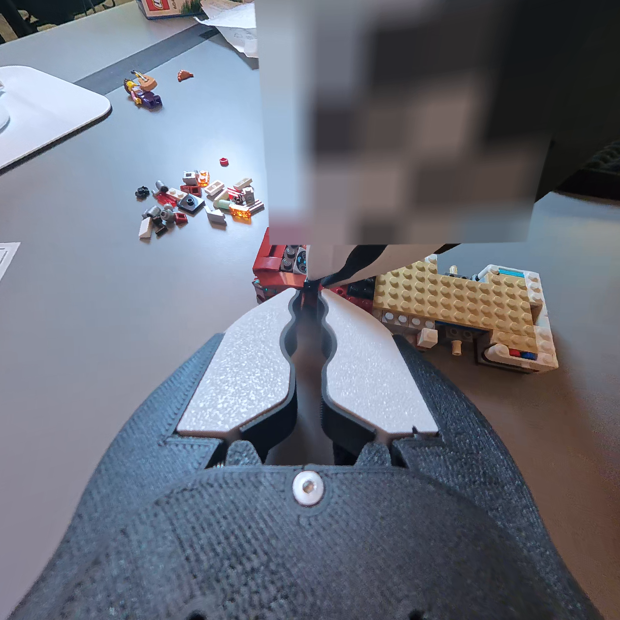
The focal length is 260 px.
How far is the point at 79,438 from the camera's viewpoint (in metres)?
0.133

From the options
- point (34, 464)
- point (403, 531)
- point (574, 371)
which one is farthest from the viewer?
point (574, 371)

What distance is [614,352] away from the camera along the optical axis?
0.174m

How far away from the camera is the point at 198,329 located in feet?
0.544

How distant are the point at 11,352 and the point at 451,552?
22.6 centimetres

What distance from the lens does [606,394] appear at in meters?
0.160

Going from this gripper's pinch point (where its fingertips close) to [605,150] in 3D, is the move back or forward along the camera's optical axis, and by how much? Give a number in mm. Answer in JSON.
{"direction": "forward", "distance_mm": 109}

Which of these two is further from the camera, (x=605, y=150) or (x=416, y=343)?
(x=605, y=150)

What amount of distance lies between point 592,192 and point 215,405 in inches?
14.68

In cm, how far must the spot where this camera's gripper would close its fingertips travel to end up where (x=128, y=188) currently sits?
19.8

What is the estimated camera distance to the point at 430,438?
2.48 inches

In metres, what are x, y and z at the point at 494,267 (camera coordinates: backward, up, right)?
(-0.170, 0.028, 0.121)

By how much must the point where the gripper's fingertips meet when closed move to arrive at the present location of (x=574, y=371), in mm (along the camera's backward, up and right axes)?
(-22, -48, 170)

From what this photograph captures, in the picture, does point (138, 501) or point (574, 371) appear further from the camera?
point (574, 371)

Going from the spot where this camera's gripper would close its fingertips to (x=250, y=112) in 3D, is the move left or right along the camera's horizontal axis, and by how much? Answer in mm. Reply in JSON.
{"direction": "left", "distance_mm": 67}

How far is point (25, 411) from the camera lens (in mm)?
138

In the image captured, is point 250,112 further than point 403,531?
Yes

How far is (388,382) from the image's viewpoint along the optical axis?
3.02 inches

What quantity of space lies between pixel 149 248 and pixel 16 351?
96 mm

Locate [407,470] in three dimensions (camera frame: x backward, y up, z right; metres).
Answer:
(-0.053, -0.033, 0.020)

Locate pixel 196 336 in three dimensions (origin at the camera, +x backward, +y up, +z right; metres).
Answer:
(-0.163, -0.017, -0.071)

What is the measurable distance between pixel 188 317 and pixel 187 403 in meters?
0.111

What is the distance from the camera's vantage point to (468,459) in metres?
0.058

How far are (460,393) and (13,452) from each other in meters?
0.203

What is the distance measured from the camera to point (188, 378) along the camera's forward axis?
0.077 m

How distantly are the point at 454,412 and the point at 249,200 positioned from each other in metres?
0.212

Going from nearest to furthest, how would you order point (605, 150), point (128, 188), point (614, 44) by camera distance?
point (614, 44) → point (128, 188) → point (605, 150)
